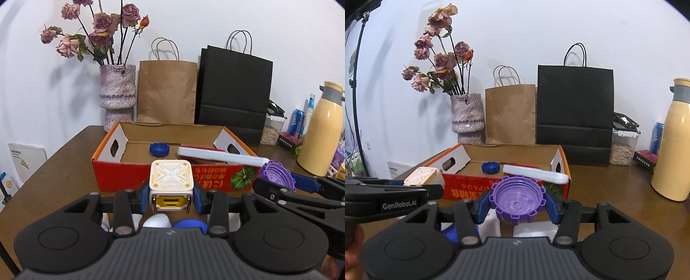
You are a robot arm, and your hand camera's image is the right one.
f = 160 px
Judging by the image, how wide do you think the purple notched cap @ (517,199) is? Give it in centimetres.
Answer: ~4.8 cm
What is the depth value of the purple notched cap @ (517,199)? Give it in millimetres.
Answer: ~143 mm
